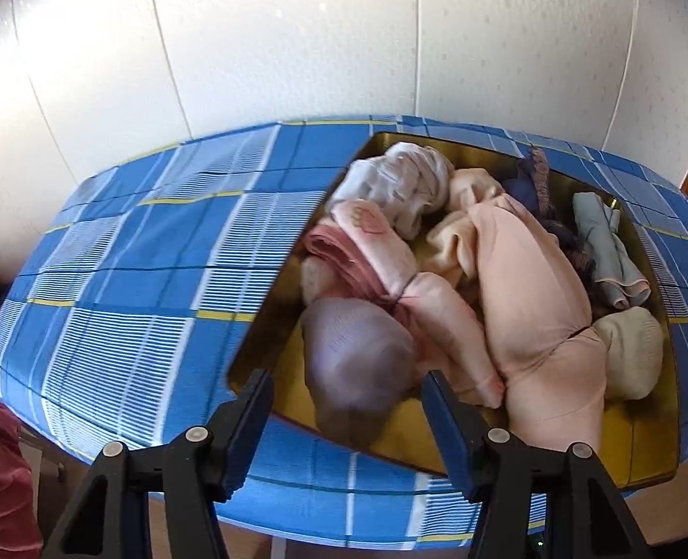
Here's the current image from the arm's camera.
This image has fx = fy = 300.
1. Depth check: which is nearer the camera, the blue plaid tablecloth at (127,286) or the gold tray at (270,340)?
The gold tray
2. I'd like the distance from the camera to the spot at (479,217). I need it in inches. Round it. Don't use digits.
Seven inches
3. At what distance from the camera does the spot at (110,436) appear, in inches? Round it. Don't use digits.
Six inches
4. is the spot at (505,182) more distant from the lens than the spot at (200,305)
Yes
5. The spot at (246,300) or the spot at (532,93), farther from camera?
The spot at (532,93)
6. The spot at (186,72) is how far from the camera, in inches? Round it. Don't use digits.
Thirteen inches
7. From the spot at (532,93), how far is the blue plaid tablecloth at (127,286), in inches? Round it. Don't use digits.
Twenty-two inches
